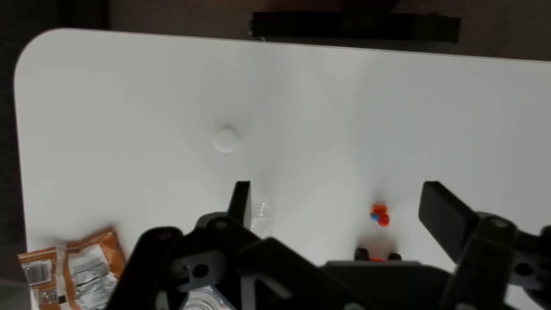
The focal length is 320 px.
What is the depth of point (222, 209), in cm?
41.0
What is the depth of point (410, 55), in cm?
35.0
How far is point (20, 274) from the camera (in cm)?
138.1
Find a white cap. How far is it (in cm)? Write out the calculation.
Location: (225, 140)
Opposite edges: (218, 151), (232, 129)
Apparent span = √((232 - 218)² + (151 - 129)²) = 26 px
Actual span ≈ 3.3 cm
Depth = focal length · actual span / apparent span = 320 · 3.3 / 26 = 40.6 cm
